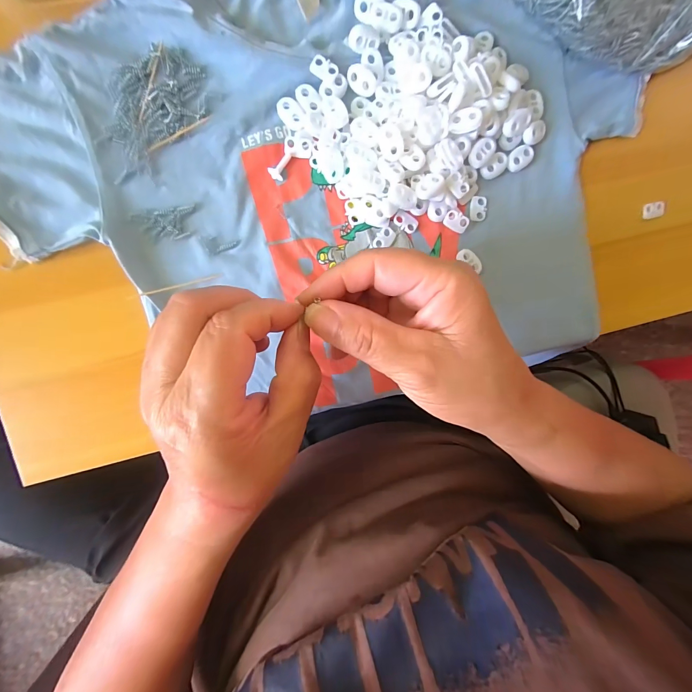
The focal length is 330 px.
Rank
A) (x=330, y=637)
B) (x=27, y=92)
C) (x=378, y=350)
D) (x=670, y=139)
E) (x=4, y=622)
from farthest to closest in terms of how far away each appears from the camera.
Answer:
(x=4, y=622)
(x=670, y=139)
(x=27, y=92)
(x=330, y=637)
(x=378, y=350)

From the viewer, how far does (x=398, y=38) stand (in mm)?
228

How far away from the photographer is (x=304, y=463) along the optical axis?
28.3cm

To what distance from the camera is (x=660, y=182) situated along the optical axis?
310 mm

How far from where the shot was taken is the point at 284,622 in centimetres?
20.5

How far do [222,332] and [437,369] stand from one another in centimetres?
9.0

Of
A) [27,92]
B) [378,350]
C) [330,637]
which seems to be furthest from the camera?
[27,92]

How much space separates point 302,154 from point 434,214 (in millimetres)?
103

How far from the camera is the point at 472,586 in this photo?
0.566ft

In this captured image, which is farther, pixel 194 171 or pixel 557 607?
pixel 194 171

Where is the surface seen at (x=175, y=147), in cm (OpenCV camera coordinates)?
(-11.5, -13.4, 22.0)

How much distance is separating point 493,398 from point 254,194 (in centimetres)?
20.1

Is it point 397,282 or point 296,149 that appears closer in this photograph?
point 397,282

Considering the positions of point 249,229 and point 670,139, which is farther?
point 670,139

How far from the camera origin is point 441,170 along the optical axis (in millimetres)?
234

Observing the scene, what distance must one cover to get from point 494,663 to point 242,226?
279 mm

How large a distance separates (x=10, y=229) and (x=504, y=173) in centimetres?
33.9

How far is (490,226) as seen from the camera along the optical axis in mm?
251

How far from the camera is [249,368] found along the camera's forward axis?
0.436 ft

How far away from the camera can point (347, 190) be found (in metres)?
0.23

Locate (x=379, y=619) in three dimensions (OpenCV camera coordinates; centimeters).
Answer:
(1.7, 13.7, 16.3)

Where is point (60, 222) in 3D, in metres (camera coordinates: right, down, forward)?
(-0.185, -0.080, 0.212)

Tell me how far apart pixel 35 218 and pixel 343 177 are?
0.20 meters
